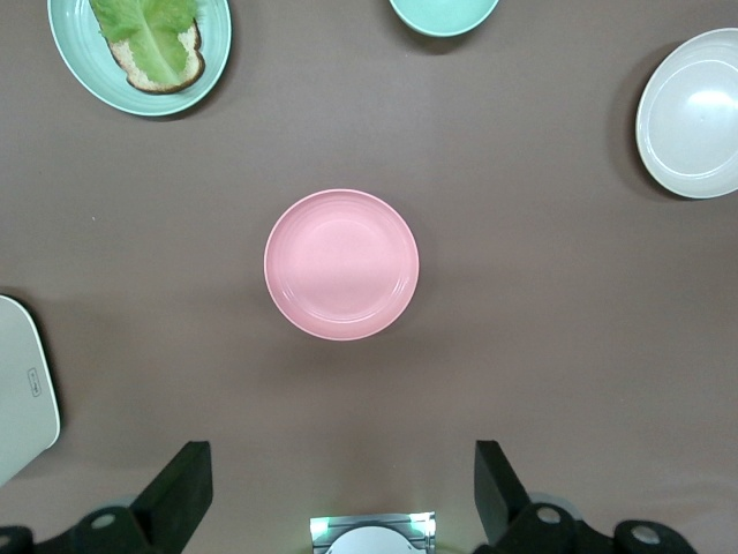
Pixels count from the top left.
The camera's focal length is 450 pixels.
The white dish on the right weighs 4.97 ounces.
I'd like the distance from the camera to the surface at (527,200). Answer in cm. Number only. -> 58.1
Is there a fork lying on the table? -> No, there's no fork in view.
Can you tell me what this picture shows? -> A robot gripper is above a grey-brown surface with a pink plate in the middle, pale green and white dishes around it, and bread with lettuce on one of the green ones.
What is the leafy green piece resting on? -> It is resting on a slice of bread.
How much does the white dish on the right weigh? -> The white dish on the right weighs 4.97 ounces.
